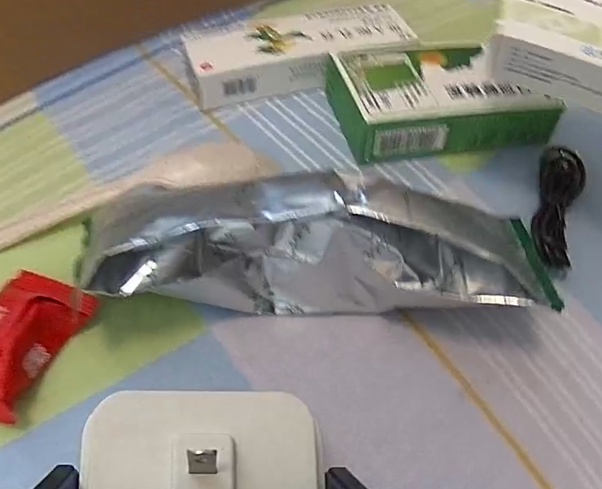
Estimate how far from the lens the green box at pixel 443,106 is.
Its depth is about 0.284 meters.
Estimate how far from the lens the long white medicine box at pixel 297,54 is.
Its depth is about 0.308 meters.
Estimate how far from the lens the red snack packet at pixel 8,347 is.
Its depth is about 0.205 meters.
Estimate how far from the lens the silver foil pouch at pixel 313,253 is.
Its depth is about 0.218 meters.
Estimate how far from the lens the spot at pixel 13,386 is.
Its depth is about 0.206 meters.
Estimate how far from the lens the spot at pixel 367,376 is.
Its depth is about 0.234 meters.
